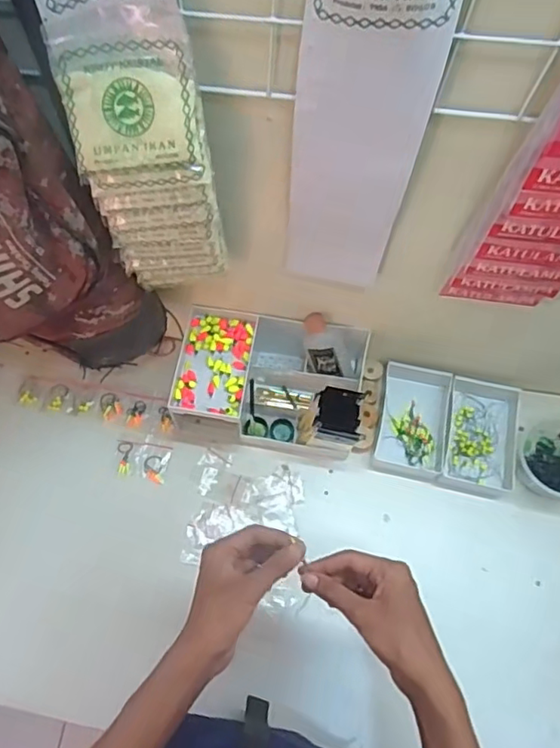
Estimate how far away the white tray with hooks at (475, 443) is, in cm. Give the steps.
Edge pixels: (487, 383), (475, 493)
Actual size ≈ 14.2 cm
Size in the image = sqrt((487 - 475)^2 + (493 - 383)^2) = 111 px
Focal length ≈ 580 px
Depth = focal length * actual size / size in the image = 580 * 14.2 / 111 = 74.2 cm
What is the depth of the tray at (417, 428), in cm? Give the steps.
Edge pixels: (421, 367), (404, 475)
Actual size ≈ 14.4 cm
Size in the image = sqrt((421 - 404)^2 + (475 - 367)^2) = 109 px
Depth = focal length * actual size / size in the image = 580 * 14.4 / 109 = 76.6 cm
